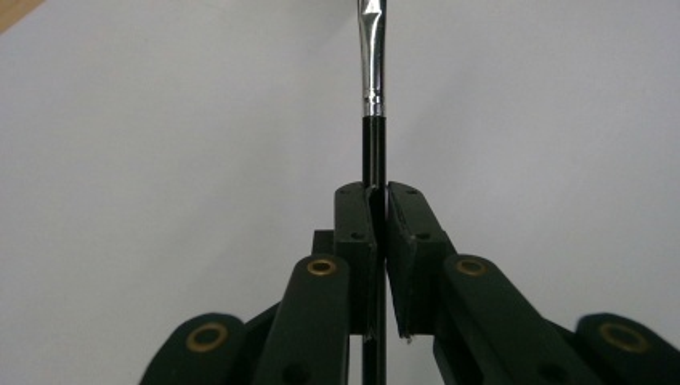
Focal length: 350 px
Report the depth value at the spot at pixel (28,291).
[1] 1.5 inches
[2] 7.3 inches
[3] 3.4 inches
2

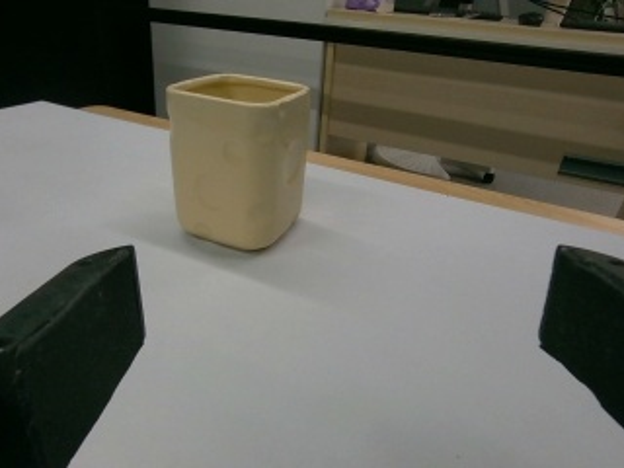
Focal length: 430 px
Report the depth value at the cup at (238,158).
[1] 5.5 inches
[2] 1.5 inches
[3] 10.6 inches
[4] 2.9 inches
3

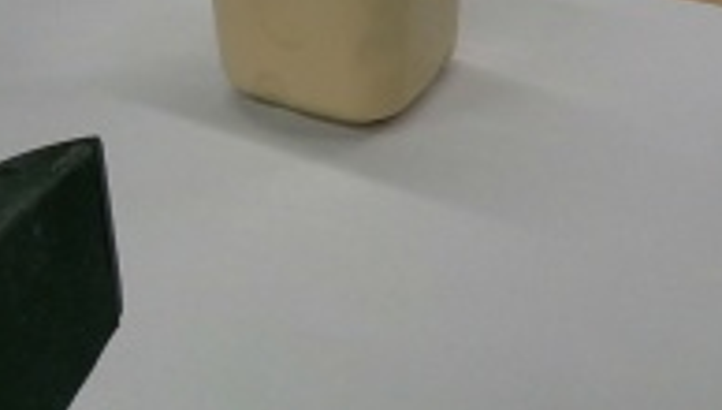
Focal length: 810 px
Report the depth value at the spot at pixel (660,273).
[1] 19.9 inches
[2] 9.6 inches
2

